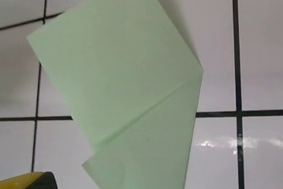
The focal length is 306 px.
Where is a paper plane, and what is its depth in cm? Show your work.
Location: (128, 117)
Edge pixels: (92, 148), (199, 88)
Apparent size = √((199 − 92)² + (148 − 88)²) = 123 px
True size ≈ 8.7 cm
Distance = focal length × true size / apparent size = 306 × 8.7 / 123 = 21.6 cm
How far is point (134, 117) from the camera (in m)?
0.22
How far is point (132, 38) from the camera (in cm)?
22.8
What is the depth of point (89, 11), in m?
0.23
